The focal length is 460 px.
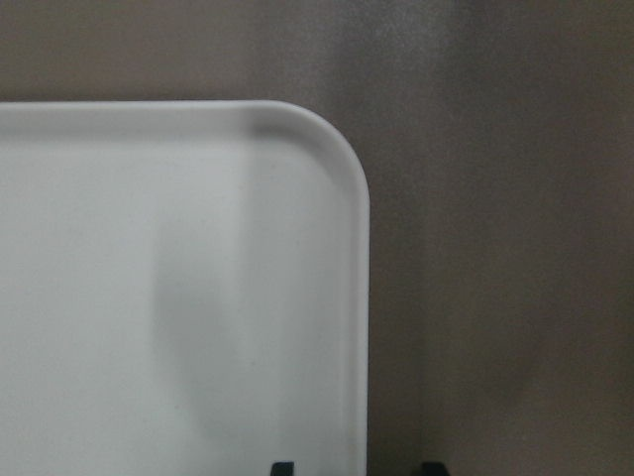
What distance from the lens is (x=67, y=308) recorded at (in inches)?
6.43

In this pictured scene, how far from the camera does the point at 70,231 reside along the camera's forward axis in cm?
16.4

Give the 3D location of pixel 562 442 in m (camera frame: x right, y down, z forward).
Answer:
(0.082, 0.069, 0.153)

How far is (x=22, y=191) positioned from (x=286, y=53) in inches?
4.25

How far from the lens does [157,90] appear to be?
6.53 inches

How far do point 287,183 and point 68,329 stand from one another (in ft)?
0.307

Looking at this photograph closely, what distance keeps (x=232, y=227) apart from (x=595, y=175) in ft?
0.413

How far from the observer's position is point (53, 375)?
16.3 cm

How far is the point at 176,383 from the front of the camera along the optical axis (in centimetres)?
16.0

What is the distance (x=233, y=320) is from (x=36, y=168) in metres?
0.091

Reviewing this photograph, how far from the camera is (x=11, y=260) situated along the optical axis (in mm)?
165

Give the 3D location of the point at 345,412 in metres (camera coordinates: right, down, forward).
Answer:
(0.009, 0.060, 0.156)

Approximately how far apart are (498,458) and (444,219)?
0.270 ft

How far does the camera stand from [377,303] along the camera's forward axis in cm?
15.8

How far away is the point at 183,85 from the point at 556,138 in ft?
0.433

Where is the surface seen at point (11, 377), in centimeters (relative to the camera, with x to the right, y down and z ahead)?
(-11.0, 5.1, 16.4)

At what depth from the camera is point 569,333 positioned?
0.505 feet

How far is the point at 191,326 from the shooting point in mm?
161
